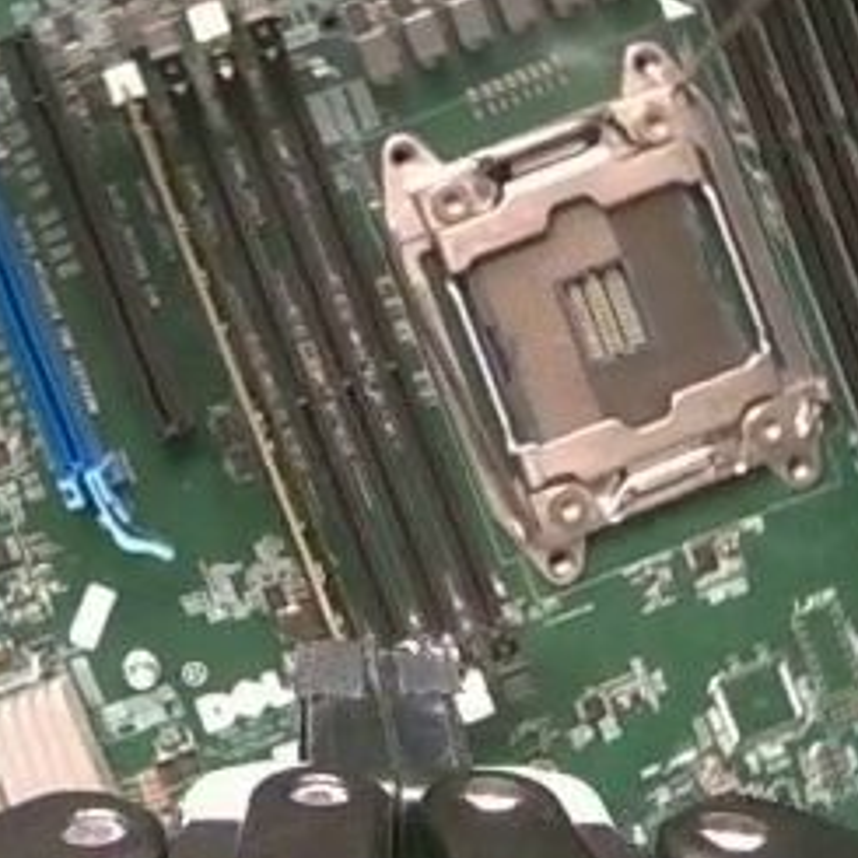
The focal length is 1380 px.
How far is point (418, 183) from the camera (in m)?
0.294
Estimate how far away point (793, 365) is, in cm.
29.8
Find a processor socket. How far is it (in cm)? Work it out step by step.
Location: (607, 313)
Opposite edges: (535, 134), (677, 496)
Size in the image = sqrt((677 - 535)^2 + (496 - 134)^2) = 389 px
Real size: about 8.3 cm
Distance = focal length * real size / size in the image = 1380 * 8.3 / 389 = 29.4 cm
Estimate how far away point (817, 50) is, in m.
0.299
